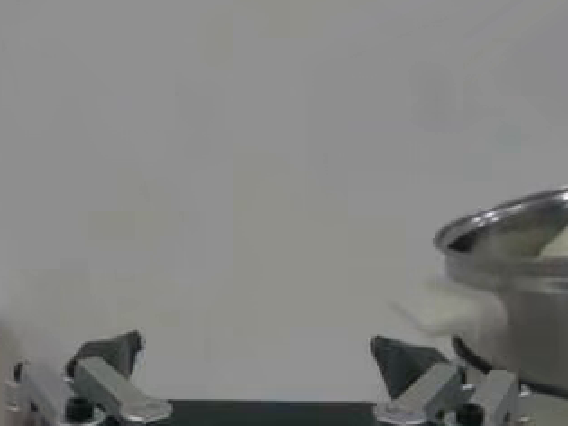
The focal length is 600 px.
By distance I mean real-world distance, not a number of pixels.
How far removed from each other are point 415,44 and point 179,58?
26.6 cm

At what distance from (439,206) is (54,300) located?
45.6 cm

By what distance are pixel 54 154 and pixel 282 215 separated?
0.891 ft

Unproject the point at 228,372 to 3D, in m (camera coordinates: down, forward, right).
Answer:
(0.186, 0.693, -0.067)

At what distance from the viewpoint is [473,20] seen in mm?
671

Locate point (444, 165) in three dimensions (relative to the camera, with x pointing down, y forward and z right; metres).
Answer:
(-0.054, 0.683, 0.178)

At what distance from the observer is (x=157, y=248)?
0.68 meters

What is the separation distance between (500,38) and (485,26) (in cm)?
2.1

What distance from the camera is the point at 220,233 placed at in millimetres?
679

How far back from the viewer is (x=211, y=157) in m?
0.67

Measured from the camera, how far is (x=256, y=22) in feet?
2.18

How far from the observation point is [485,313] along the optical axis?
346 millimetres

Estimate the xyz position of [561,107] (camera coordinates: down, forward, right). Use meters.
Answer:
(-0.118, 0.682, 0.307)

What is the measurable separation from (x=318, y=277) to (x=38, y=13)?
44.1cm

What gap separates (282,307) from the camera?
68.9 cm

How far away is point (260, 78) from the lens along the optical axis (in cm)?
66.8

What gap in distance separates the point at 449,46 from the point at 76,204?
0.46 meters

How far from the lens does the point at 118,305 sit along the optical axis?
26.81 inches
